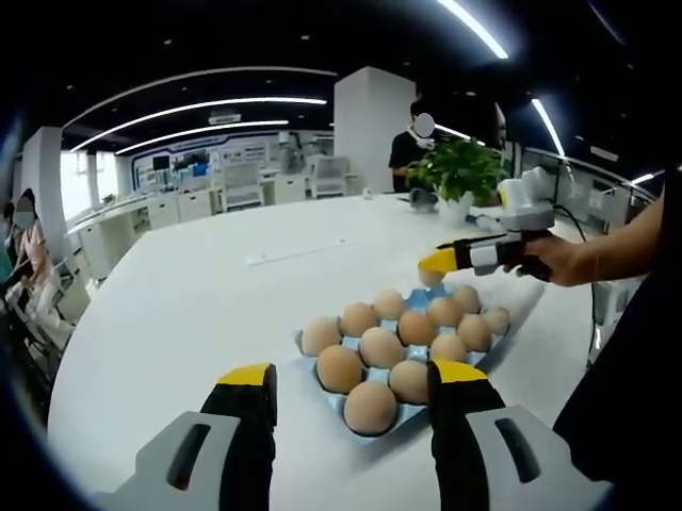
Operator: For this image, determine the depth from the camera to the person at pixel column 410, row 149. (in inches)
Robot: 57.9
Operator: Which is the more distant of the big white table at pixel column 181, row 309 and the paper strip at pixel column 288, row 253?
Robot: paper strip
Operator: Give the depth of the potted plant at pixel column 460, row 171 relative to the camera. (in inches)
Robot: 26.4
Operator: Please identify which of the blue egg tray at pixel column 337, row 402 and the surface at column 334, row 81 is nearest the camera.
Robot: blue egg tray at pixel column 337, row 402
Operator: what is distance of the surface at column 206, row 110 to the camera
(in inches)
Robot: 148.8
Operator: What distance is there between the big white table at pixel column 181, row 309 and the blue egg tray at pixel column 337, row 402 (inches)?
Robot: 12.1
